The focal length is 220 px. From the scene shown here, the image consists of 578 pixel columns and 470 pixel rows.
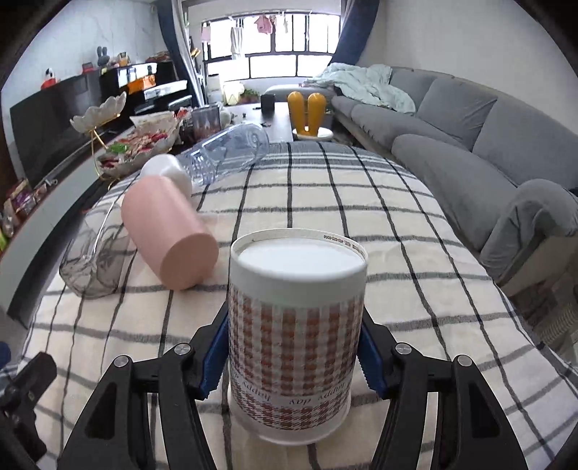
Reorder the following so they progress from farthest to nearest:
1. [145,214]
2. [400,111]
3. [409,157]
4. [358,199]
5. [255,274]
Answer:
1. [400,111]
2. [409,157]
3. [358,199]
4. [145,214]
5. [255,274]

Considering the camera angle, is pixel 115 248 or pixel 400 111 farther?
pixel 400 111

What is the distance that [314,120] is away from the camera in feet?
3.64

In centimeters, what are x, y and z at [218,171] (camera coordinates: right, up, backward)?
(-10.1, 10.6, -28.2)

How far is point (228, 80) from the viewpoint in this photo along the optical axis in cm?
342.8

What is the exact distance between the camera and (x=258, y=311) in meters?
0.07

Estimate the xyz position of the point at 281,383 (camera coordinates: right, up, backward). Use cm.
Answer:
(-0.4, -5.0, -7.2)

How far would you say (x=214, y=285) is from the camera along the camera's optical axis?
18.6 cm

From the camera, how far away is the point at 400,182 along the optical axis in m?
0.31

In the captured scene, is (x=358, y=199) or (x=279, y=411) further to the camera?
(x=358, y=199)

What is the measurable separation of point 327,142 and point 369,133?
0.95 metres

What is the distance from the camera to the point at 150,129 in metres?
0.57

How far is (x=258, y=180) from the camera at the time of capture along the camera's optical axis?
0.31m

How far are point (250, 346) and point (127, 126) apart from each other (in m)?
2.58

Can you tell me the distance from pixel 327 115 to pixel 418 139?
1.40 metres

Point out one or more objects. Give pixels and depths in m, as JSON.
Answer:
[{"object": "checked tablecloth", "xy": [415, 289], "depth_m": 0.179}, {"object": "paper cup", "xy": [294, 340], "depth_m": 0.069}, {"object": "grey sofa", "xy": [470, 145], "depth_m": 0.949}]

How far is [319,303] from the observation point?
0.226ft

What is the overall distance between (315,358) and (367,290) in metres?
0.12
